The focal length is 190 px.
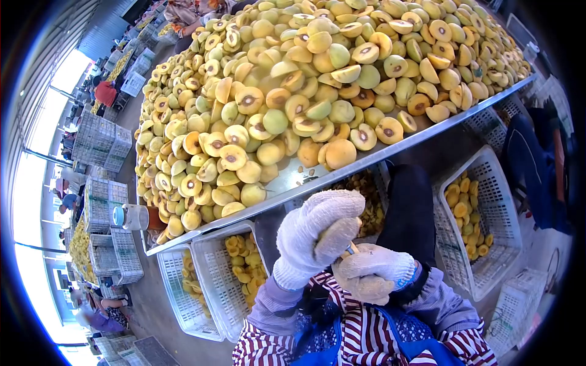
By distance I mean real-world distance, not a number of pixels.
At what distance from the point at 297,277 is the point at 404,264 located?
0.482ft

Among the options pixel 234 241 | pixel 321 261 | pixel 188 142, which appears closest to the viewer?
pixel 321 261

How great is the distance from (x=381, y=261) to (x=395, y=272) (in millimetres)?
34

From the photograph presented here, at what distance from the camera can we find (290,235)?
0.656ft

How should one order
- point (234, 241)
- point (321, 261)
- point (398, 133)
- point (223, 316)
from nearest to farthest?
point (321, 261)
point (398, 133)
point (223, 316)
point (234, 241)

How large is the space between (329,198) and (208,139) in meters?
0.398

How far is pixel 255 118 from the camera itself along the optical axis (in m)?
0.441

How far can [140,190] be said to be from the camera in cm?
63.8

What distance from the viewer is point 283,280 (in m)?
0.228

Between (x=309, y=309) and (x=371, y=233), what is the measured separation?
535 millimetres

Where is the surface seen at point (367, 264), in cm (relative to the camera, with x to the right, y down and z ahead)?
(8.7, 9.8, 18.9)

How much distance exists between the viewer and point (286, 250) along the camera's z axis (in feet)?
0.686

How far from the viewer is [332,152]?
42.8 cm

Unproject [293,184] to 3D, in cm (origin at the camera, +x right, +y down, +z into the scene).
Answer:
(0.2, 1.1, 49.3)

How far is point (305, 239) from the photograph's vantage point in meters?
0.190

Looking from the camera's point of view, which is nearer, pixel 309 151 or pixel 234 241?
pixel 309 151

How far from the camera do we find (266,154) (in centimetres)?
46.3

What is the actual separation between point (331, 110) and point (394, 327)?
1.529 ft

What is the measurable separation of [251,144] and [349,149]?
0.248 meters

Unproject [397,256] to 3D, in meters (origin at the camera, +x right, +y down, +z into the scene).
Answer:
(0.142, 0.103, 0.211)

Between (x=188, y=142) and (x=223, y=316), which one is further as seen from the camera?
(x=223, y=316)

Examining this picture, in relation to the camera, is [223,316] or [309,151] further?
[223,316]

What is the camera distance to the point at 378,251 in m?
0.205
